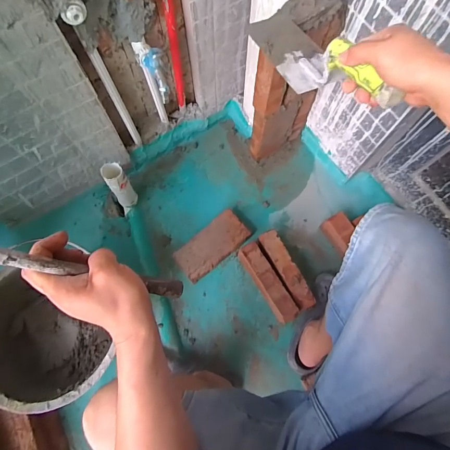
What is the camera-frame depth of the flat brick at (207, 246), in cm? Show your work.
Edge pixels: (182, 271), (241, 221)
Real size across the line of sight ≈ 22.0 cm
Size in pixels = √((241 − 182)² + (271 − 221)²) = 77 px
Focal length ≈ 320 px
Depth = focal length × real size ÷ size in pixels = 320 × 22.0 ÷ 77 = 91.4 cm
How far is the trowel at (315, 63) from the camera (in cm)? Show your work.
Edge pixels: (248, 32), (401, 99)
Real size across the line of sight ≈ 24.3 cm
Size in pixels = √((401 − 248)² + (99 − 32)²) = 167 px
Depth = focal length × real size ÷ size in pixels = 320 × 24.3 ÷ 167 = 46.6 cm
